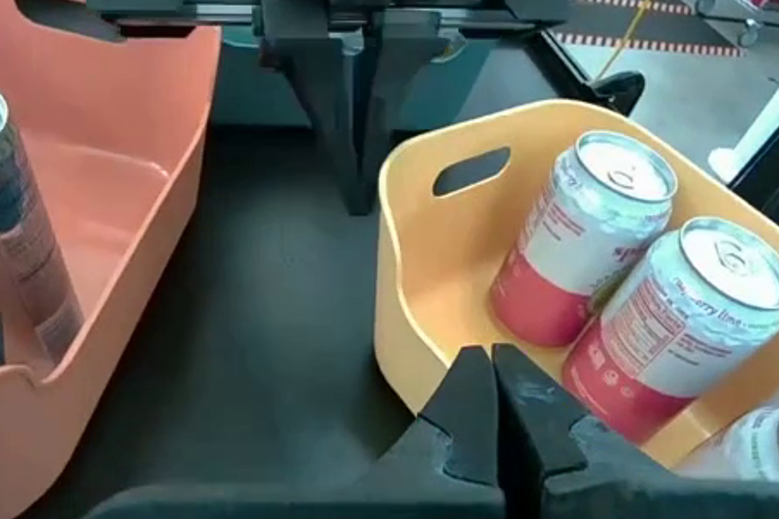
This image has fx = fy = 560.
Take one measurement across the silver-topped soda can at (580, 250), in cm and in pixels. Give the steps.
Real span ~ 12.4 cm
Endpoints: (532, 342), (637, 142)
Apparent span = sqrt((637 - 532)**2 + (342 - 142)**2) = 226 px
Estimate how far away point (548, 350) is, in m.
0.335
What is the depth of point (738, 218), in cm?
28.6
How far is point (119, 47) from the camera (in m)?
0.317
